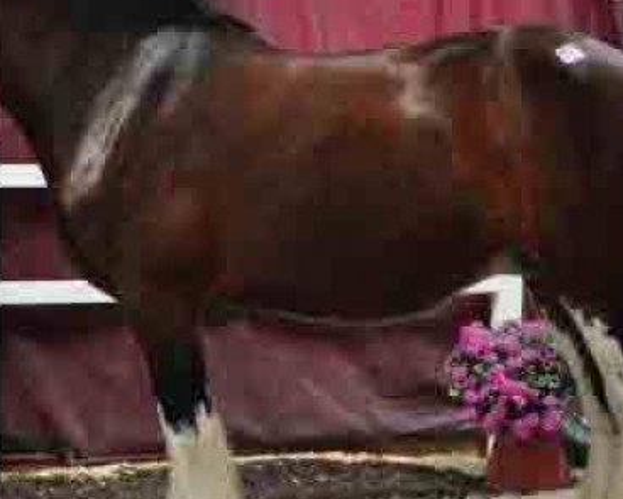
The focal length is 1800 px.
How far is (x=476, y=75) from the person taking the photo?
468cm

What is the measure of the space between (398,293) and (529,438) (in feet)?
5.69

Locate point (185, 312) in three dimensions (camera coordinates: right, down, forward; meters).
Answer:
(-0.32, 0.16, 4.51)

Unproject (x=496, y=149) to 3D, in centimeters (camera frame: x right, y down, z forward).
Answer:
(47, -26, 461)

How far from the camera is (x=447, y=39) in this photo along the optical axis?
4775 millimetres

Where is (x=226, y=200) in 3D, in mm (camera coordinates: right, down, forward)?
(-216, -124, 4541)

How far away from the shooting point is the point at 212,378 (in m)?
6.64

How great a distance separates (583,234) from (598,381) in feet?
1.40

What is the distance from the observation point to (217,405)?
6.65 m

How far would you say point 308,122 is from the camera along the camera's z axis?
15.1ft

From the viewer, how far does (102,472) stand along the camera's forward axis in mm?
6370

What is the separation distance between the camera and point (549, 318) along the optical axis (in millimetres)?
4871

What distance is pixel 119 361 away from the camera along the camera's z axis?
21.4 feet

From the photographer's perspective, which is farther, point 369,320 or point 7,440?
point 7,440

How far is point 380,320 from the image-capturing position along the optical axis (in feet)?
15.8

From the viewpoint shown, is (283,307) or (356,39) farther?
(356,39)

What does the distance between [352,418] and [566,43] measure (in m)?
2.49

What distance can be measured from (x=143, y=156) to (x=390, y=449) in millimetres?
2651

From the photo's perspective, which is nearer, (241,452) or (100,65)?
(100,65)

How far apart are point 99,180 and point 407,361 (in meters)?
2.62

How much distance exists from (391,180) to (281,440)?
7.76 feet
